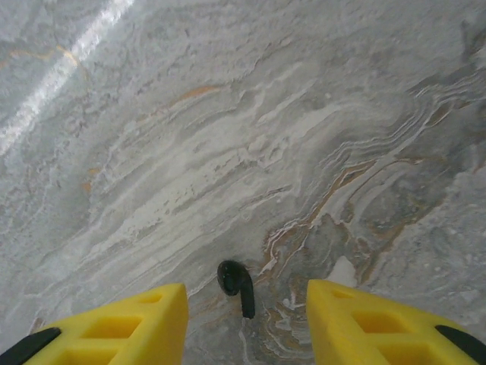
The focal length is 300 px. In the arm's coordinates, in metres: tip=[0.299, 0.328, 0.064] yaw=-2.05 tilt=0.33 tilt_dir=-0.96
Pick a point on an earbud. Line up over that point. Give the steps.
Earbud: at (236, 285)
Where the gripper would land: (230, 243)
Offset right in the picture ≈ 0.001 m
Offset up in the picture ≈ -0.015 m
Picture right, in the arm's axes = (cos(yaw), sin(yaw)) = (cos(-2.05), sin(-2.05)) = (-0.461, -0.887)
Picture up, in the arm's axes = (-sin(yaw), cos(yaw)) = (0.887, -0.461)
Move = offset right × picture right + offset up × picture up = 0.001 × (-0.461, -0.887) + (-0.015) × (0.887, -0.461) = (-0.014, 0.006) m
Goal = tip + move = (0.299, 0.328) + (-0.014, 0.006) = (0.285, 0.334) m
Length of the move = √((-0.014)² + 0.006²) = 0.015 m
Lined up to begin with (within 0.02 m)? 0.015 < 0.02, so yes
